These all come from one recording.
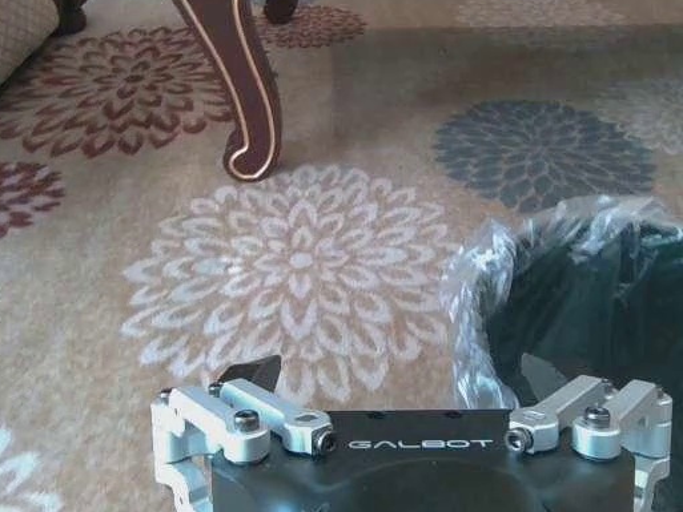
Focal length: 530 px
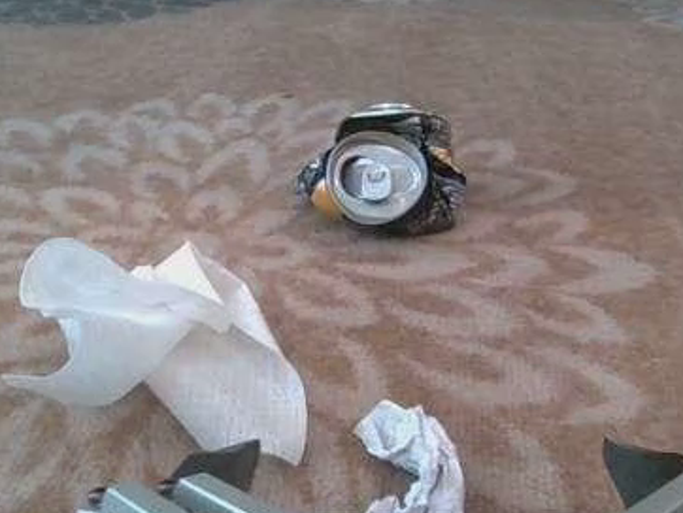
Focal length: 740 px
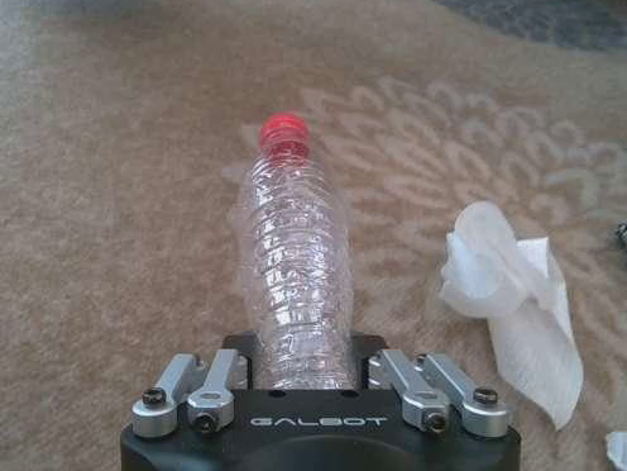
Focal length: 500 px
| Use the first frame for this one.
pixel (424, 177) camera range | 33 inches. |
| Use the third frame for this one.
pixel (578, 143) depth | 20 inches. |
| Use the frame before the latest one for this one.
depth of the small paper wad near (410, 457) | 10 inches. |
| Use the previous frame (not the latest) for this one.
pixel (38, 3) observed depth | 32 inches. |
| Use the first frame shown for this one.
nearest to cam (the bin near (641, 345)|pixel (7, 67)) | The bin near (641, 345). |
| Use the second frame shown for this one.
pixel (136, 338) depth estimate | 10 inches. |
